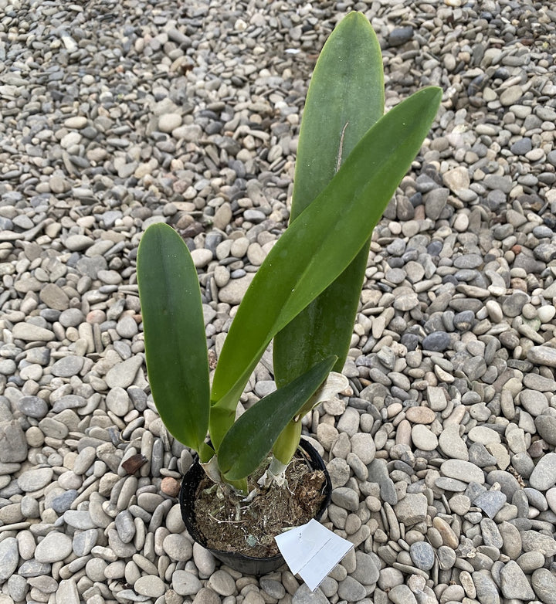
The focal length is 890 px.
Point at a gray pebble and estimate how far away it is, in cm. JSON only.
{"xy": [515, 582], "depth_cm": 72.0}
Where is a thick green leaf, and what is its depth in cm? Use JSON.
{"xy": [316, 167], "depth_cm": 62.2}
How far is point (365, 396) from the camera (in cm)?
85.2
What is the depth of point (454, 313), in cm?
91.7
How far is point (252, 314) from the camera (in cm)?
60.1
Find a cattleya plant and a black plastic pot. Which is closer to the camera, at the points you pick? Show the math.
Cattleya plant: at (288, 275), depth ≈ 59.3 cm
Black plastic pot: at (232, 556), depth ≈ 68.5 cm
Depths: 59.3 < 68.5
Closer to the camera: cattleya plant
